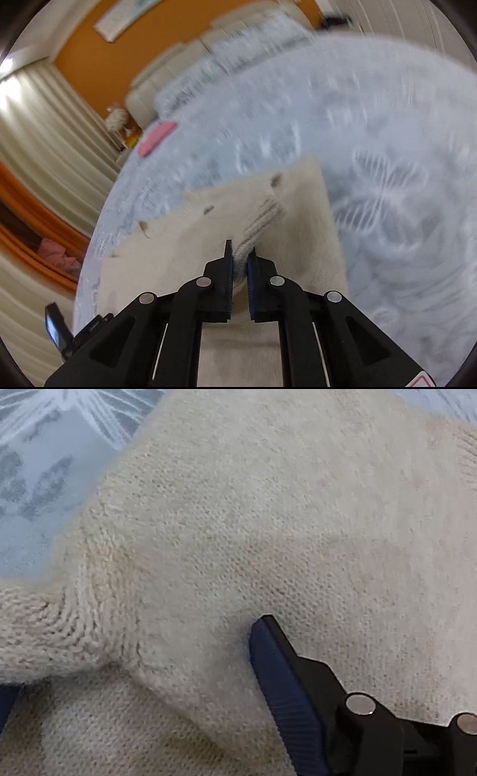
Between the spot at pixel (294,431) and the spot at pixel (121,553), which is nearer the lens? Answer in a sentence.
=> Looking at the spot at pixel (121,553) and the spot at pixel (294,431), what sits nearer the lens is the spot at pixel (121,553).
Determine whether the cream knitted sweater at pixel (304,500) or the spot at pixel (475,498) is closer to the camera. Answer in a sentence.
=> Comparing the cream knitted sweater at pixel (304,500) with the spot at pixel (475,498), the nearer to the camera is the cream knitted sweater at pixel (304,500).
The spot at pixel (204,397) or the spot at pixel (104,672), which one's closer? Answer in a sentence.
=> Between the spot at pixel (104,672) and the spot at pixel (204,397), the one that comes first in depth is the spot at pixel (104,672).
